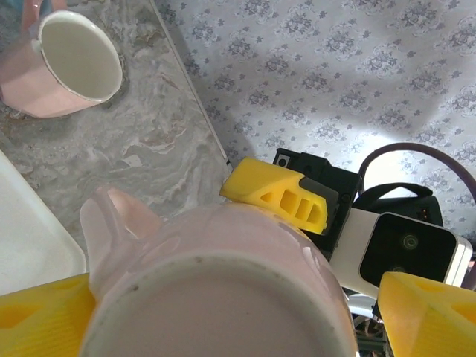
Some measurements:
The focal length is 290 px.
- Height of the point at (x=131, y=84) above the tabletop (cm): 0.0
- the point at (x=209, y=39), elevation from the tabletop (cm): 3.7
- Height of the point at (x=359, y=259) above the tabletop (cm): 33.0
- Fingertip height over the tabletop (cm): 30.9
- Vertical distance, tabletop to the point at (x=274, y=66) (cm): 15.5
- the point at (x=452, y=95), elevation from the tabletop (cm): 46.1
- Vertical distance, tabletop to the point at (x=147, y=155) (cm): 0.0
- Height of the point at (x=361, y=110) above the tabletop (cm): 30.3
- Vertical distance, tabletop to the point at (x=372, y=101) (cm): 32.7
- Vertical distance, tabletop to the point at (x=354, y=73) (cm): 30.3
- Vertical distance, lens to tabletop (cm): 35.7
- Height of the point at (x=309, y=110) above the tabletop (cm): 19.9
